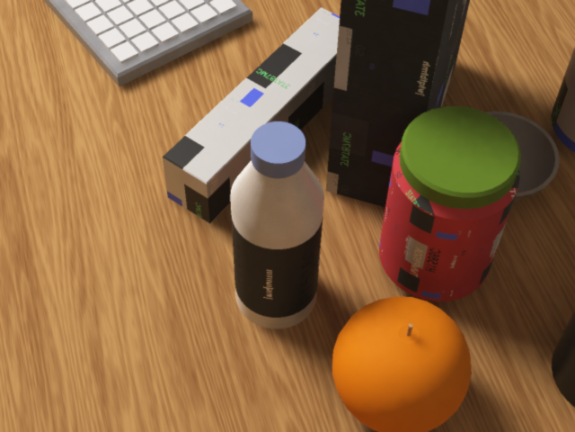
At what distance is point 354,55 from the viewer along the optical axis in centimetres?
58.3

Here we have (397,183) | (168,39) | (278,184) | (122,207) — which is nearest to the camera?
(278,184)

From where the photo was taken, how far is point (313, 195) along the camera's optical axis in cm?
54.4

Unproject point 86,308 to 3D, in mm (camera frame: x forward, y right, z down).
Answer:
(638, -134, 62)

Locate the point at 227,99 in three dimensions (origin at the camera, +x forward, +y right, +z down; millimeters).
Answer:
(687, -43, -84)

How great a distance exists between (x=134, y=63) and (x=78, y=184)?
0.12 m

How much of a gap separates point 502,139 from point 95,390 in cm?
29.6

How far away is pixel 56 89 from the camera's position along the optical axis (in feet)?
2.48

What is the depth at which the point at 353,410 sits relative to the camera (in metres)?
0.56

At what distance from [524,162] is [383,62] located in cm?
18.5

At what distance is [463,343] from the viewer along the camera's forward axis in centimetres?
55.6

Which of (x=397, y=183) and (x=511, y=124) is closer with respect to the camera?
(x=397, y=183)

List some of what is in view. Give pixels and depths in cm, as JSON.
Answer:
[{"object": "jar", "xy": [448, 202], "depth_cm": 55.6}]

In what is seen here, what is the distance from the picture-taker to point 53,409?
0.59 metres

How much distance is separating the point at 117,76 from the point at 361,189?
0.22m

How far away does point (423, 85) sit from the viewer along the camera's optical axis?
1.915ft

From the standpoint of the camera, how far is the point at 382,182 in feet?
2.19

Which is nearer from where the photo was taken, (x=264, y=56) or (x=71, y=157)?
(x=71, y=157)
